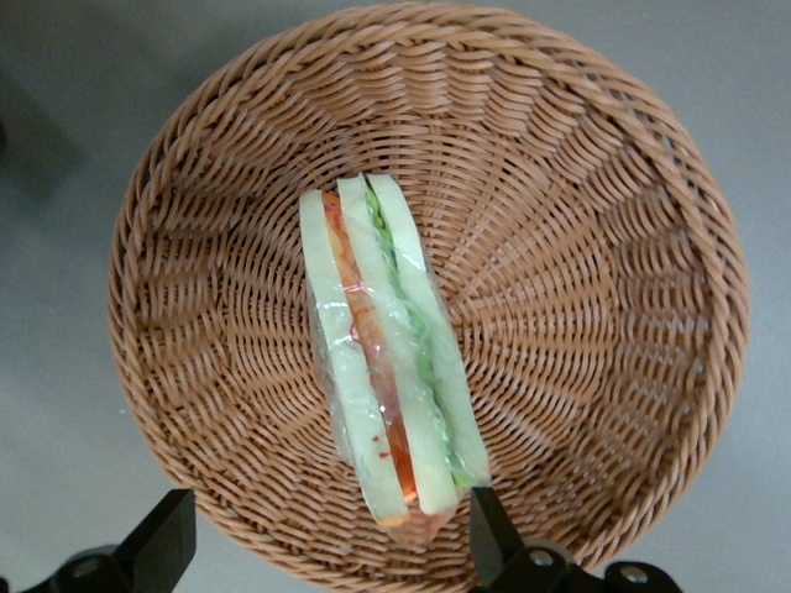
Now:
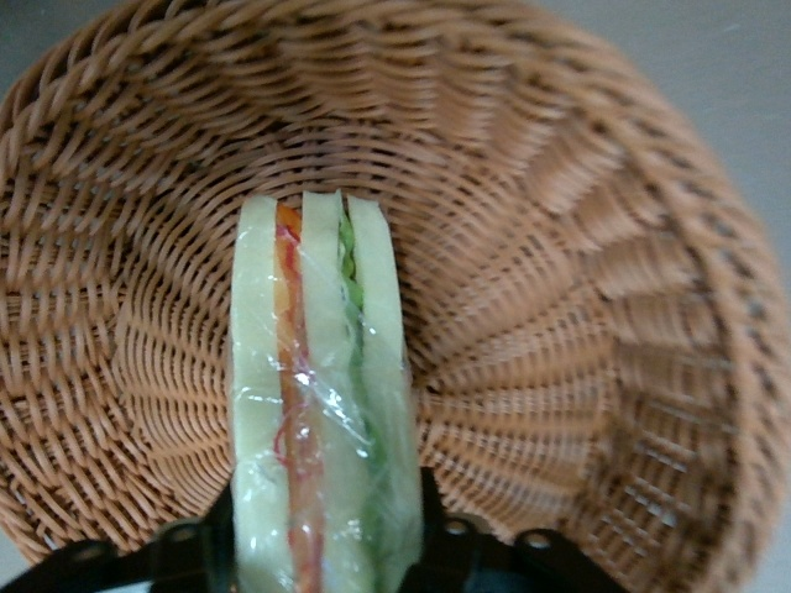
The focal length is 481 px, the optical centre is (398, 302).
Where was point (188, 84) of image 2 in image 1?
[240, 136]
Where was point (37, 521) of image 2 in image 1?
[220, 497]
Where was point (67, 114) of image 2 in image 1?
[169, 183]
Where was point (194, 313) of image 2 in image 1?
[283, 306]
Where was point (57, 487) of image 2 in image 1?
[224, 471]
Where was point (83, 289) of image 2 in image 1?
[198, 317]
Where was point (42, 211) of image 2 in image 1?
[164, 261]
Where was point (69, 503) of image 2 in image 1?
[236, 481]
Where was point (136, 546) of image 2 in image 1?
[294, 503]
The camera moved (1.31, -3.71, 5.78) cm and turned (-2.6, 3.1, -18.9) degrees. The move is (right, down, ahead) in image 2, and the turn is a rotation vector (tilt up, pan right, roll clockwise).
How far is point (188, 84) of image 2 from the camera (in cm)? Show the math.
Match in image 1: (240, 136)
Lens distortion: small
Without the rotation = (240, 136) rotated by (2.6, -3.1, 18.9) degrees = (276, 60)
Disparity in x = 276 - 188 = 88 px
Pixels from centre = 276 - 398 = -122 px
Depth = (focal length × move right - pixels from centre × move ahead) / disparity = (481 × 1.31 - (-122) × 5.78) / 88 = (630.11 - (-705.16)) / 88 = 1335.27 / 88 = 15.2 cm
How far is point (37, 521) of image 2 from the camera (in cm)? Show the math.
Match in image 1: (220, 497)
Lens distortion: small
Without the rotation = (220, 497) rotated by (2.6, -3.1, 18.9) degrees = (142, 404)
Disparity in y = 404 - 521 = -117 px
Pixels from centre = 404 - 302 = 102 px
Depth = (focal length × move down - pixels from centre × move ahead) / disparity = (481 × (-3.71) - 102 × 5.78) / (-117) = (-1784.51 - 589.56) / (-117) = -2374.07 / (-117) = 20.3 cm
